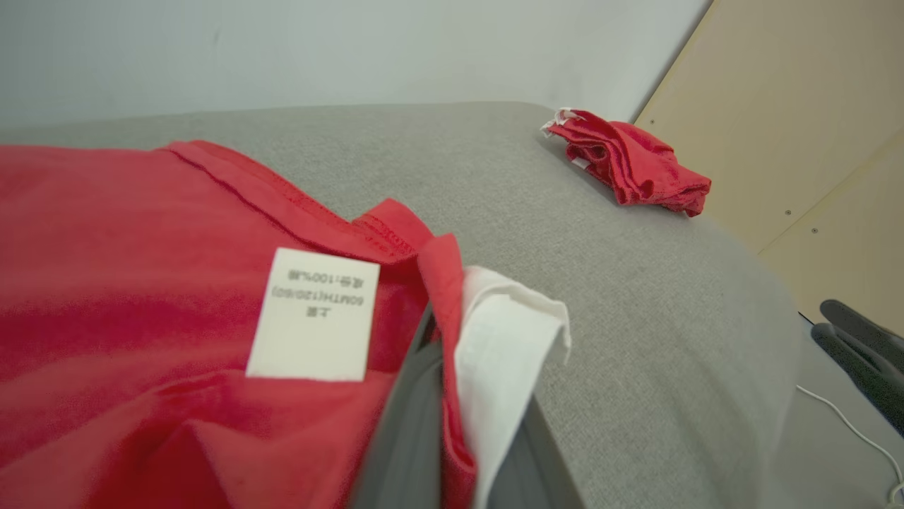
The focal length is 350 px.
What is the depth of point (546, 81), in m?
0.87
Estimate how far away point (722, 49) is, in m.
1.01
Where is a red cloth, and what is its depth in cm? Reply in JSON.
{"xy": [632, 161], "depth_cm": 33.9}
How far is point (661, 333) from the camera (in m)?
0.26
